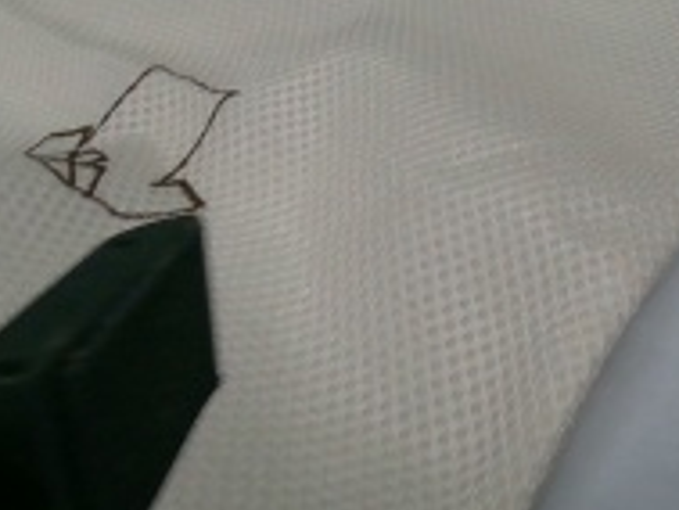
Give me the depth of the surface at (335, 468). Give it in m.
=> 0.161 meters
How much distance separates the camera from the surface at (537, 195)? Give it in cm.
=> 19.5 centimeters
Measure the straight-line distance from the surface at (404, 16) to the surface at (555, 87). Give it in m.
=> 0.065 meters
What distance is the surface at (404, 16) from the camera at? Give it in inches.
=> 10.5 inches
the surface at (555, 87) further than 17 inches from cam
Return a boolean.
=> false
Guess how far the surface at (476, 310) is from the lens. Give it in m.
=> 0.177 meters
